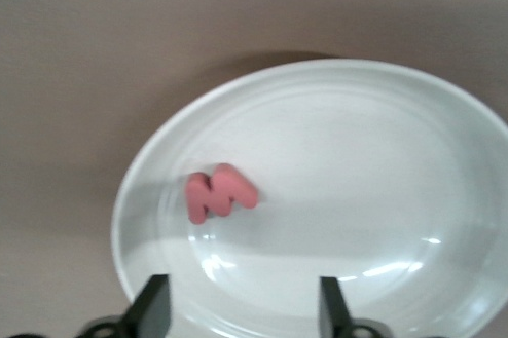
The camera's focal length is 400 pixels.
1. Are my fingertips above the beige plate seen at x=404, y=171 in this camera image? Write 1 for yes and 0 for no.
0
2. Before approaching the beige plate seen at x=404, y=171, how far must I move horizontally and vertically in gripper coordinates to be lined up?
7.4 cm to the right, then 4.7 cm up
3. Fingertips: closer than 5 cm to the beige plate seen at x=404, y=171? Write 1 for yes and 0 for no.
0
